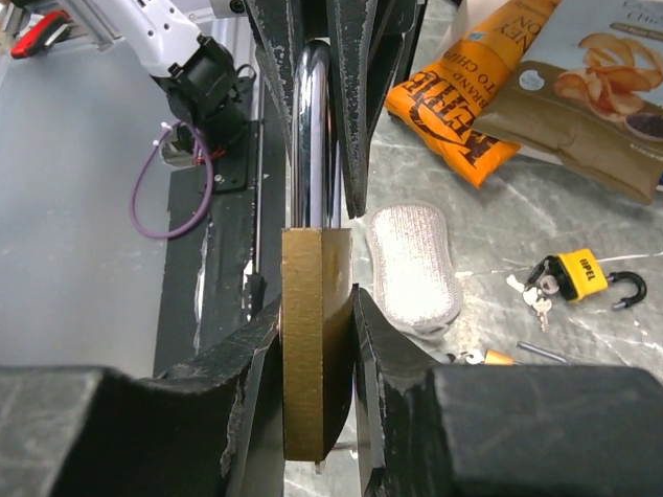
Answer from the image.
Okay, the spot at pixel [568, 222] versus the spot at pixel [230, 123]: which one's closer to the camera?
The spot at pixel [568, 222].
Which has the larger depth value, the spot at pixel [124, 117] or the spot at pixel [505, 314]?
The spot at pixel [124, 117].
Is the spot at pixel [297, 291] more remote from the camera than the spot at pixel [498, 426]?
Yes.
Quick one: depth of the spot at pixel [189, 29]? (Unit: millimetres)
About 440 mm.
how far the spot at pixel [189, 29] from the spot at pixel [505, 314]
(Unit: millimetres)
About 452 mm.
